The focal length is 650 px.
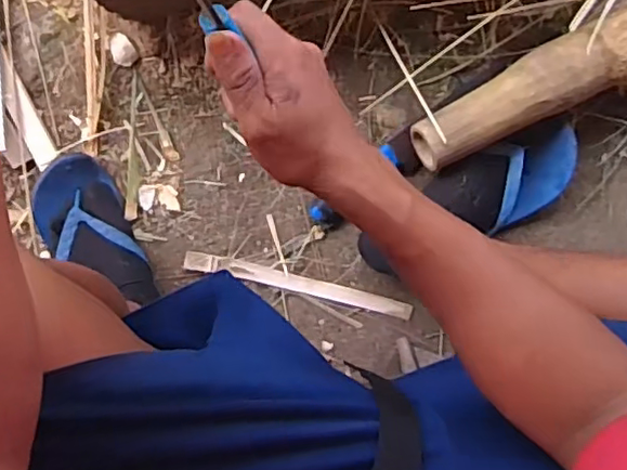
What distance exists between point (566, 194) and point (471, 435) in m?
0.488

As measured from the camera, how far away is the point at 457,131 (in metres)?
0.728

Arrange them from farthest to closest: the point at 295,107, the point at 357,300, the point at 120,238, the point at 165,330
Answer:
the point at 357,300 > the point at 120,238 > the point at 165,330 > the point at 295,107

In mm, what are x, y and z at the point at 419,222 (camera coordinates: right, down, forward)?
(66, -8, 407)

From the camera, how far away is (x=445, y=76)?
2.627 ft

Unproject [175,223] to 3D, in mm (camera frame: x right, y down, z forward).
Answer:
(-169, -14, 789)

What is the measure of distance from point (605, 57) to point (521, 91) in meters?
0.112

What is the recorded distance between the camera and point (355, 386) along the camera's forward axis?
498 mm

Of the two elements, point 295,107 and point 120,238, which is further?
point 120,238

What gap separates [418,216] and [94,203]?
476mm

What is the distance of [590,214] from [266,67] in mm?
618

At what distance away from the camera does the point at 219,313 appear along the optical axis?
0.540 metres

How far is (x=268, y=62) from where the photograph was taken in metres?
0.383

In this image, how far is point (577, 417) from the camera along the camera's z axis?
413mm

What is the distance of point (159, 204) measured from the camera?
2.571 feet

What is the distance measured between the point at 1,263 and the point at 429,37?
63.2 centimetres

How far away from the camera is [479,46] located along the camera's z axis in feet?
2.619

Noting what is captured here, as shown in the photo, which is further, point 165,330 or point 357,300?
point 357,300

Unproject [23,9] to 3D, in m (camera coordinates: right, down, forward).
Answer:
(-0.337, -0.262, 0.736)

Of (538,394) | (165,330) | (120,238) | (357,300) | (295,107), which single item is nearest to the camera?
(295,107)

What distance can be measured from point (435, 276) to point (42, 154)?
1.757 ft

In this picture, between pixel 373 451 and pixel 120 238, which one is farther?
pixel 120 238

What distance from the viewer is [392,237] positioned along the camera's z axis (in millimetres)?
409
